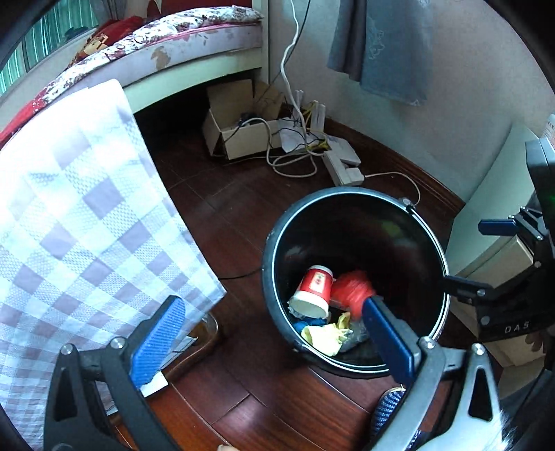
the red paper cup estimated length - 9.3 cm
estimated depth of the red paper cup - 33.4 cm
camera range to the bin - 33.2 cm
point-to-point distance the bin at pixel [343, 229]–the red paper cup at pixel [311, 298] - 12.4 cm
